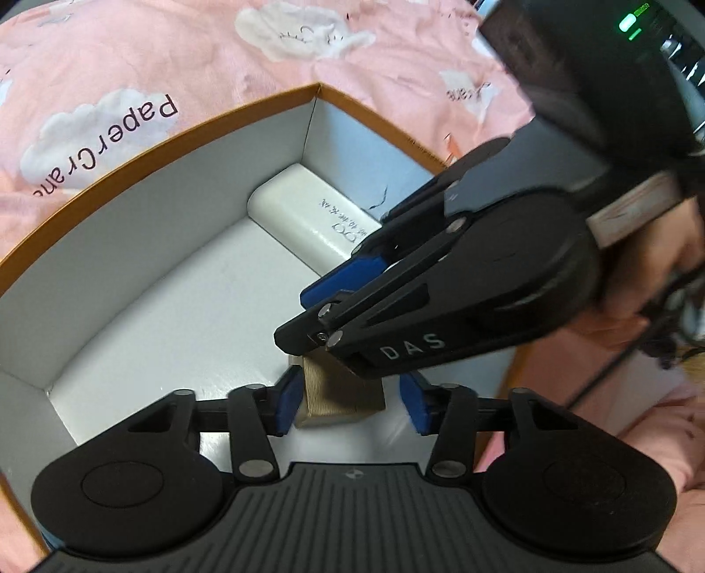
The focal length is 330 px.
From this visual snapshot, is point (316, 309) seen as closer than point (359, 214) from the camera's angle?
Yes

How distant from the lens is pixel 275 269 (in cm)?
25.8

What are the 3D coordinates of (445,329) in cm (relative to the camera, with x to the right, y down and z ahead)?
(2.2, 0.8, 7.7)

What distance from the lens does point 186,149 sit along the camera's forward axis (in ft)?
0.513

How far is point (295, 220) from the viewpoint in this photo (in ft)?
0.835

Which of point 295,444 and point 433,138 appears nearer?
point 295,444

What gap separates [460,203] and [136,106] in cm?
28.5

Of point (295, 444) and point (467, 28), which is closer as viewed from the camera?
point (295, 444)

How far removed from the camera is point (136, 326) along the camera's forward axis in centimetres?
20.0

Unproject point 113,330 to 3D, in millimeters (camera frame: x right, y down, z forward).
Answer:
(-175, 26, 191)

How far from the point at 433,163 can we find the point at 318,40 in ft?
1.133

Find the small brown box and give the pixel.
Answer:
[339,398]

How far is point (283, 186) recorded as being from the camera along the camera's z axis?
0.849ft

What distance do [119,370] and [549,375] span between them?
346mm

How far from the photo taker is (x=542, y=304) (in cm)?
6.2

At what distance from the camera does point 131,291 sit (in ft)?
0.643

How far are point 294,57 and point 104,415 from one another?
43.7 centimetres

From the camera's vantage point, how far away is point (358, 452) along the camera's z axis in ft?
0.704
